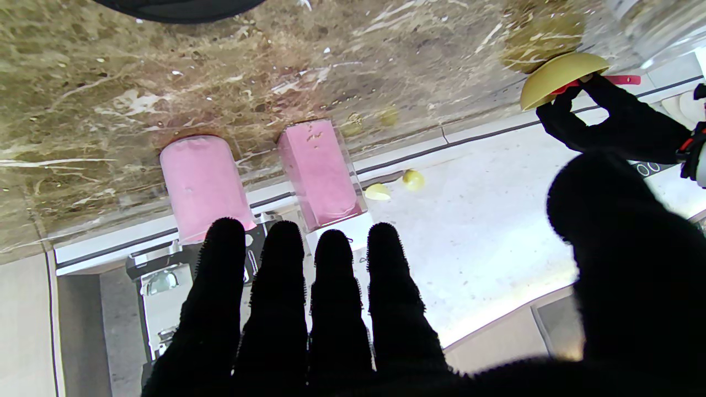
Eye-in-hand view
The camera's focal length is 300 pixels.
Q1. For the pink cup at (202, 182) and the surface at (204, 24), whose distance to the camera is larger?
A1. The pink cup at (202, 182) lies farther out.

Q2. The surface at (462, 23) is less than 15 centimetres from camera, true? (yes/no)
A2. no

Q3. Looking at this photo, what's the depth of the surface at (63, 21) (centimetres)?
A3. Roughly 12 centimetres from the viewpoint.

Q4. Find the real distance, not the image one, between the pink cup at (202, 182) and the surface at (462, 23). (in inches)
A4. Approximately 9 inches.

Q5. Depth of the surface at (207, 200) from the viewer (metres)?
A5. Roughly 0.24 metres.

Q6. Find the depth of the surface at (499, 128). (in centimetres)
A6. Roughly 61 centimetres from the viewpoint.

